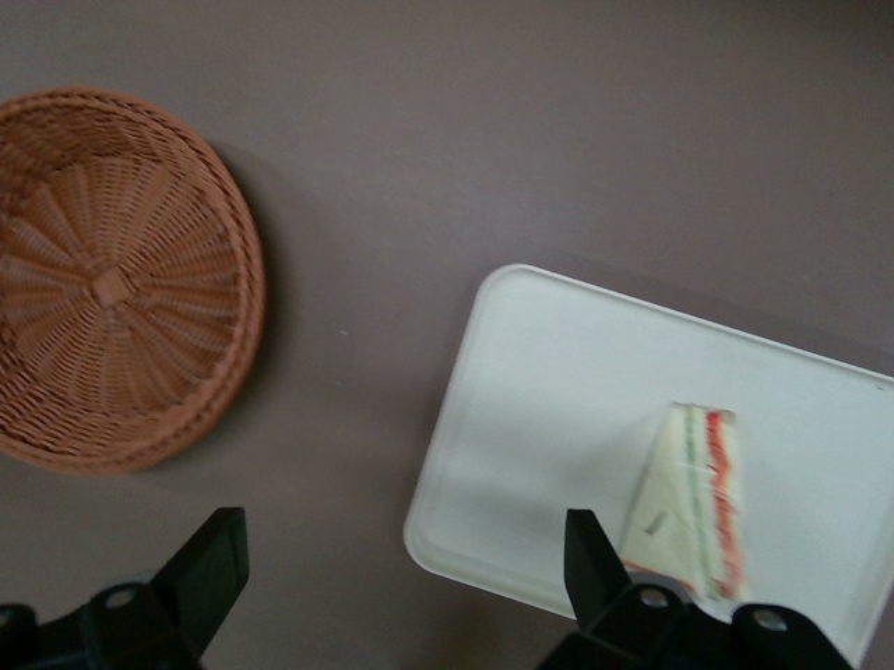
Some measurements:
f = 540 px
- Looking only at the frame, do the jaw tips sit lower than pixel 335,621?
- No.
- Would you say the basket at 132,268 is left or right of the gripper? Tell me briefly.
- Hmm, left.
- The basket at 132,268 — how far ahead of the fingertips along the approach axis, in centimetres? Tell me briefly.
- Around 29.8 cm forward.
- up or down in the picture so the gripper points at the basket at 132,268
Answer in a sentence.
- It has to go up to point at the basket at 132,268.
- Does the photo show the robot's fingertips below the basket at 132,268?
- Yes.
